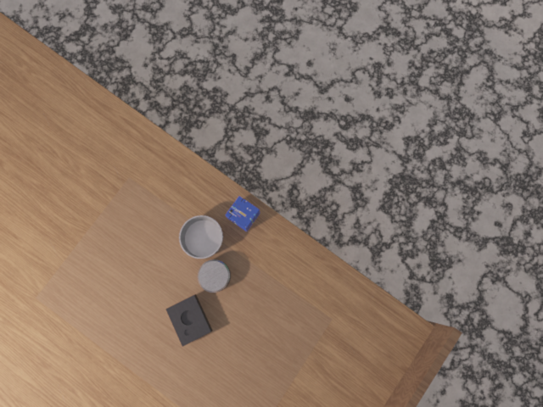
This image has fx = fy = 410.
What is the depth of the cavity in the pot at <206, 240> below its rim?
4.1 cm
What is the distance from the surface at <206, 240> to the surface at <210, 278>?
10.8 cm
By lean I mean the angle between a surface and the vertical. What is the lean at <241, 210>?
90 deg
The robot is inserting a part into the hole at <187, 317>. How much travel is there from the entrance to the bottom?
1.0 cm
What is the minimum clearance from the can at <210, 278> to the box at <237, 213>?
10.3 cm
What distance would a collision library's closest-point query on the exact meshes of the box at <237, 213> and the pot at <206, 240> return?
2.8 cm
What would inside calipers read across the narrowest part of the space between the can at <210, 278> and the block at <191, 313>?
2.6 cm
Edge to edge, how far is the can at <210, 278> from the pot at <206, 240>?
0.8 cm
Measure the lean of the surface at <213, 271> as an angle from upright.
90 deg
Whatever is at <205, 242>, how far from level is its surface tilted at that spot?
0 deg
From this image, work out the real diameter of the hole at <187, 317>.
3.7 cm
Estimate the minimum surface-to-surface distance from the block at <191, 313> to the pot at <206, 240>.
9.3 cm
